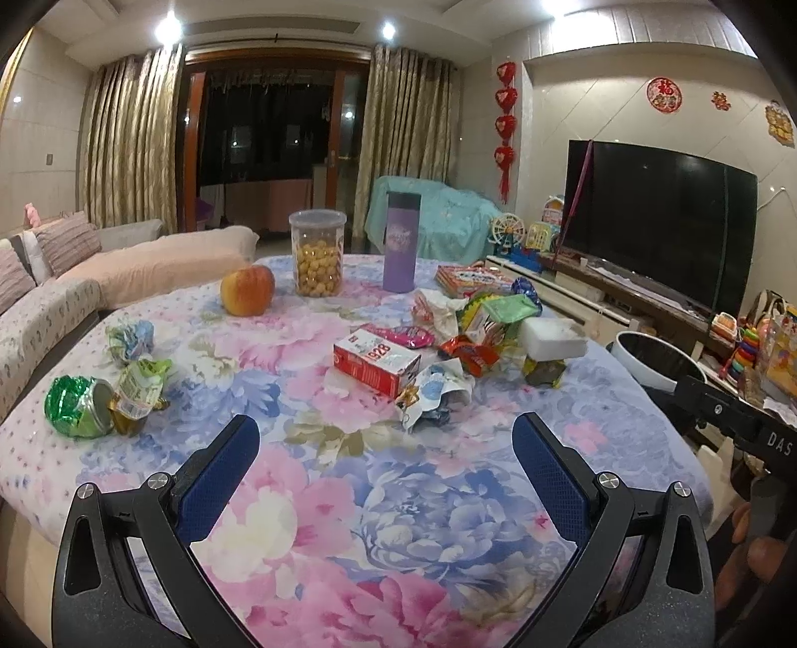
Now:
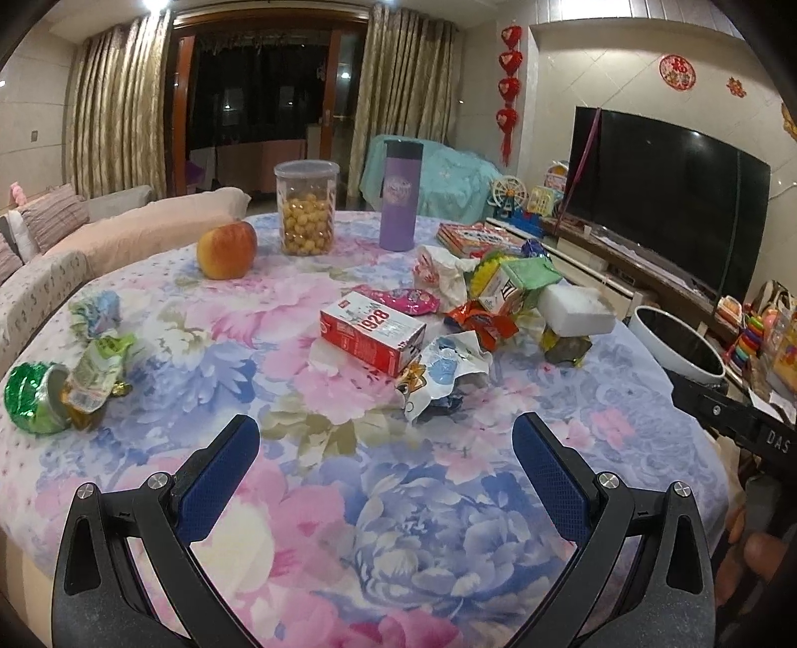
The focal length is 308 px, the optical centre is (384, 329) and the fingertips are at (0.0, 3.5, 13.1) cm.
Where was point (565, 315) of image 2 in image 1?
[538, 342]
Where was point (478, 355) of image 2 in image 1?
[463, 378]
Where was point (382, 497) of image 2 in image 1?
[384, 487]
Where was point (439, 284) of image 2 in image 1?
[433, 322]
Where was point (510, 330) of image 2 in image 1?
[493, 358]
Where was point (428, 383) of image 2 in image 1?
[420, 399]
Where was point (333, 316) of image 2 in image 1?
[344, 348]
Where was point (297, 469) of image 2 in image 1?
[316, 466]
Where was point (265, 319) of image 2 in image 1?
[285, 351]
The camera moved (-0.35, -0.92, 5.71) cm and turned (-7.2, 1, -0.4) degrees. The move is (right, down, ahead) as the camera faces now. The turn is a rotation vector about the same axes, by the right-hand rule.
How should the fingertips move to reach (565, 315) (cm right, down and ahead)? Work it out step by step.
Match in image 1: (538, 342)
Lens distortion: too large to triangulate
Estimated depth ≈ 23.7 cm
Right of the camera ≈ 15.9 cm
Down from the camera ≈ -1.3 cm
From the fingertips = (right, down, depth) − fingertips = (15.9, -1.3, 23.7) − (0.0, 3.5, 13.1) = (15.9, -4.8, 10.6) cm
Is that point where the fingertips would close? no
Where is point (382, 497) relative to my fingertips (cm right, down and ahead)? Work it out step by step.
Match in image 1: (384, 487)
Lens distortion: noticeable, but triangulation still works here
With the camera's turn undone = (384, 487) rotated by (7.2, -1, 0.4) degrees = (378, 441)
Shift in y = 441 − 497 = -56 px
Pixels from centre = 441 − 329 = 112 px
Depth = (focal length × move down − pixels from centre × move ahead) / shift = (308 × (-0.92) − 112 × 5.71) / (-56) = (-283.36 − 639.52) / (-56) = -922.88 / (-56) = 16.5 cm
Right of the camera ≈ -0.1 cm
Down from the camera ≈ 10.0 cm
From the fingertips = (right, down, depth) − fingertips = (-0.1, 10.0, 16.5) − (0.0, 3.5, 13.1) = (-0.1, 6.5, 3.4) cm
Is that point where the fingertips would close? no
